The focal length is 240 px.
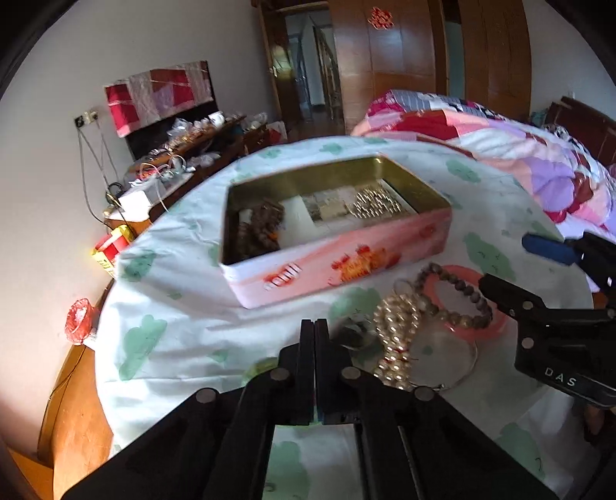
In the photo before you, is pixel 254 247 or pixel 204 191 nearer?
pixel 254 247

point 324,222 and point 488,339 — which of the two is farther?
point 324,222

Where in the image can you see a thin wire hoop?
[467, 365]

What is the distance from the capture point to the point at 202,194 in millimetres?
343

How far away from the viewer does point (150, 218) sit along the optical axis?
88.6 cm

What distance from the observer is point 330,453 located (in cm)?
9.7

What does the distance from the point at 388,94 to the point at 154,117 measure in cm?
168.5

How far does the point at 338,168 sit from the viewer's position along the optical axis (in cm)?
28.0

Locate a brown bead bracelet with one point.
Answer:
[458, 304]

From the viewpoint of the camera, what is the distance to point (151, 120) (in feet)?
3.173

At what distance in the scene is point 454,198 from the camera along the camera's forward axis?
0.256 m

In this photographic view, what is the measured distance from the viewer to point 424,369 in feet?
0.424

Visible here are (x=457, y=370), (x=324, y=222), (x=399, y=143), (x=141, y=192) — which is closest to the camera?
(x=457, y=370)

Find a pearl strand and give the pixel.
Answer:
[396, 327]

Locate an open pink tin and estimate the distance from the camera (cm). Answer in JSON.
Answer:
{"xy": [346, 265], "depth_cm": 17.8}

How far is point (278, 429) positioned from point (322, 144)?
0.469 meters

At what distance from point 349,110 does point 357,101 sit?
180 millimetres

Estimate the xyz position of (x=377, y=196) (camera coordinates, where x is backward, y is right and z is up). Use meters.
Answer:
(-0.275, 0.083, 0.084)

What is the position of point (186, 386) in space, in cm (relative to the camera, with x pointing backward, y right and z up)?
(-12.8, -8.3, -8.2)

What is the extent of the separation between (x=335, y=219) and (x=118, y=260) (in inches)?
11.67

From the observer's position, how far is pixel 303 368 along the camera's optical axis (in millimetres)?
83
